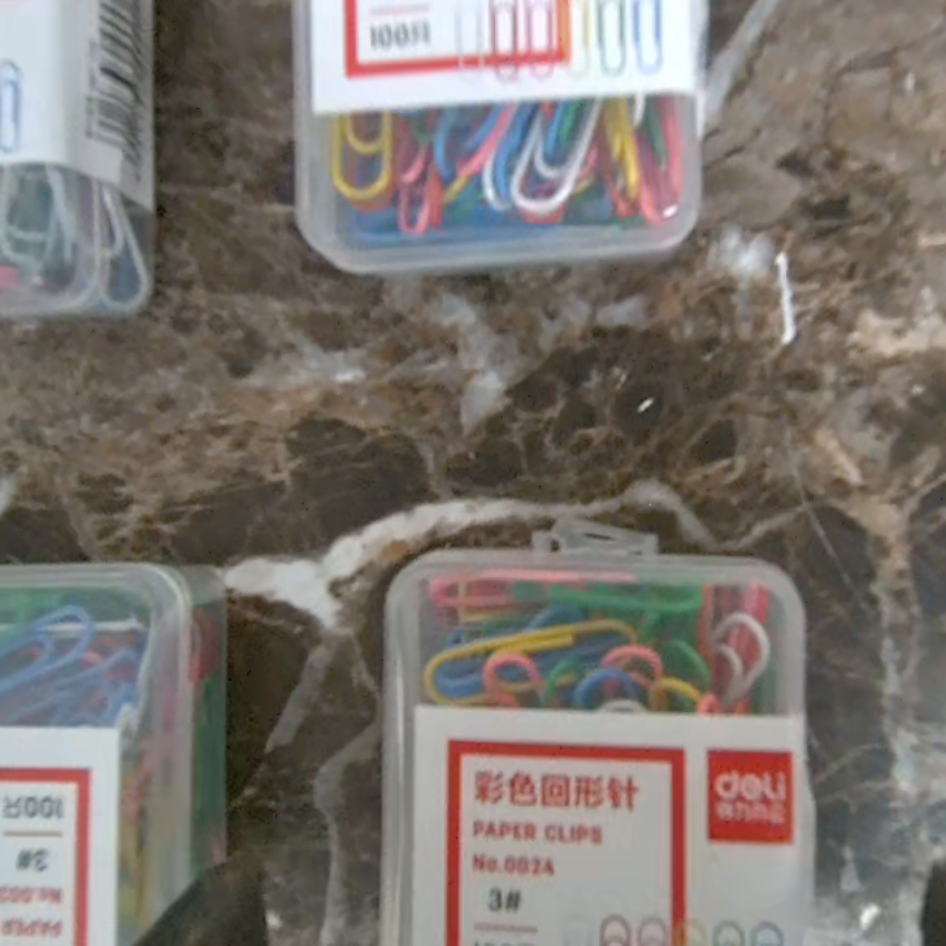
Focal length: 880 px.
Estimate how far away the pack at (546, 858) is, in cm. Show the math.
Actual size ≈ 5.2 cm
Opposite edges: (382, 857), (813, 862)
Size in pixels = √((813 - 382)² + (862 - 857)²) = 431 px
Depth = focal length · actual size / size in pixels = 880 · 5.2 / 431 = 10.6 cm
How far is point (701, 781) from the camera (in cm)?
10.4
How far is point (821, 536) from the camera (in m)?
0.127
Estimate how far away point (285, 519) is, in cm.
13.4
